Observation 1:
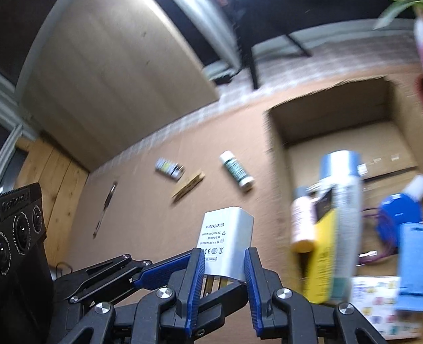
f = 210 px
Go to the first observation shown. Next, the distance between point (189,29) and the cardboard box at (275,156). approximately 0.41 m
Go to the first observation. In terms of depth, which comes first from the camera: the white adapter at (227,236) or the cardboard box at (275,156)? the white adapter
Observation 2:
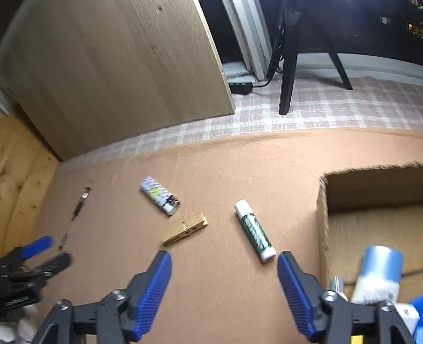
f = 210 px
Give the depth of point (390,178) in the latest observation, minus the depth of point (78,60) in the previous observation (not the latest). -0.23 m
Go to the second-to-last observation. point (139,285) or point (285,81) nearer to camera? point (139,285)
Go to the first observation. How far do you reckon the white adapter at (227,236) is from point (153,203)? approximately 0.27 m
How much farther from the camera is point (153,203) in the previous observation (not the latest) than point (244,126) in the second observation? 0.05 m
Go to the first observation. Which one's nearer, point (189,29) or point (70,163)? point (189,29)
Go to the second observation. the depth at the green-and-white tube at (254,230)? approximately 0.20 m
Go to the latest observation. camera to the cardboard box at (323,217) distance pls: approximately 0.14 m
